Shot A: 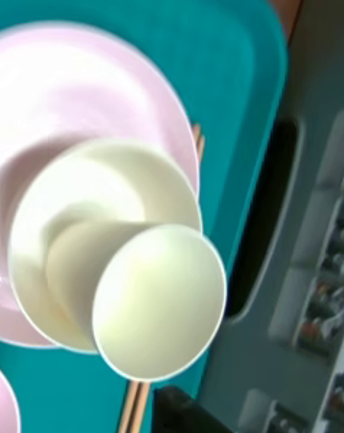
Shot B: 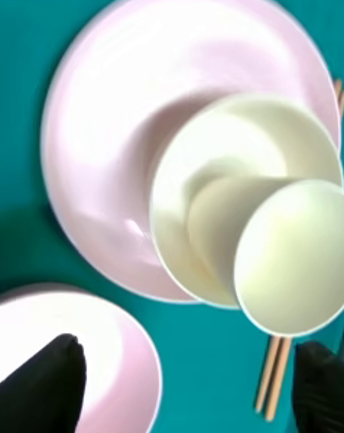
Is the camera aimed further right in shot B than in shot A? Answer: no
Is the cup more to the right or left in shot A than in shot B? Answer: left
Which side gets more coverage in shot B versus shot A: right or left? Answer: left
